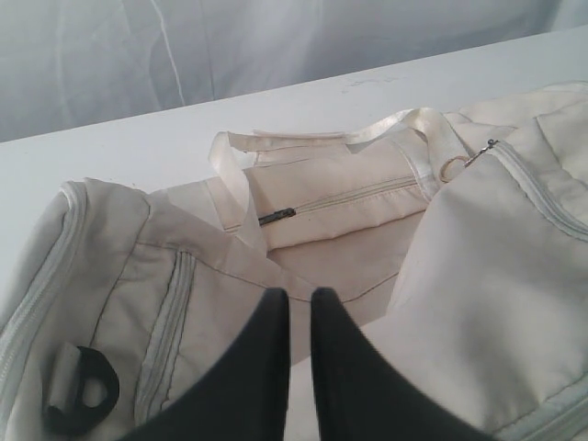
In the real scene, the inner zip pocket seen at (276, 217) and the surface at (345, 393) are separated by 14.3 inches, point to point.
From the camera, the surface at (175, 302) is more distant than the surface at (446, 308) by 2.7 inches.
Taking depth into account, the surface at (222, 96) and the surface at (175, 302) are 17.7 inches apart.
